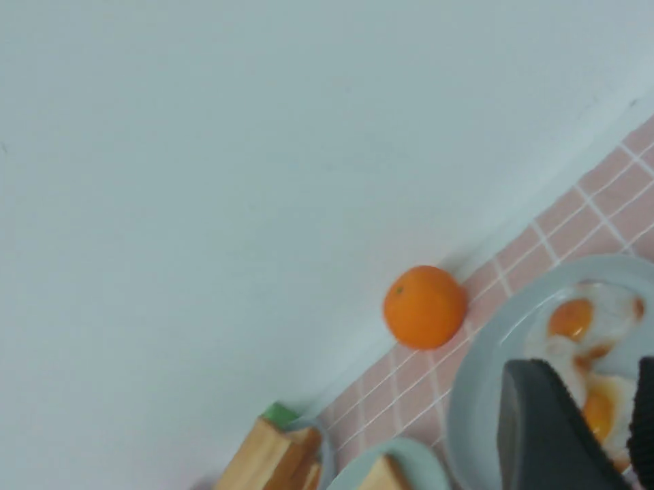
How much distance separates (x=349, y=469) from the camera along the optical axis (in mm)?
525

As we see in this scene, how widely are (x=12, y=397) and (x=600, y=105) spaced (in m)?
0.633

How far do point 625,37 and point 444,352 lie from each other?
295mm

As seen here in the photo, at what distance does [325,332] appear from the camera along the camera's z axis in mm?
630

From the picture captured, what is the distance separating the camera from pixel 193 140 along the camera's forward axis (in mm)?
526

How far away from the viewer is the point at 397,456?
1.599 ft

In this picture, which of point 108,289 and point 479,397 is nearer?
point 479,397

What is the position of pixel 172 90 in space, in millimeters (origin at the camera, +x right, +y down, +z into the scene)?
(-123, -124, 501)

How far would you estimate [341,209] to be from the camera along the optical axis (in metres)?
0.562

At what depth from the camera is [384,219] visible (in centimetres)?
56.7

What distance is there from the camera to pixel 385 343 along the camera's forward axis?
628 millimetres

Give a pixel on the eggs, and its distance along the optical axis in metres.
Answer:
[573, 317], 0.414 metres

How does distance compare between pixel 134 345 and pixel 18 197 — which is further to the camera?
pixel 134 345

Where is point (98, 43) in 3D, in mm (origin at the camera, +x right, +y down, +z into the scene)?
(-173, -154, 480)

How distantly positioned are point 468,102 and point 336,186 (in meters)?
0.133

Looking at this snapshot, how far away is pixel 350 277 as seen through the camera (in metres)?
0.598

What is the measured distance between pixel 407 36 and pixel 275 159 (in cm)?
14.9

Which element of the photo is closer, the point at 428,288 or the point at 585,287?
the point at 585,287
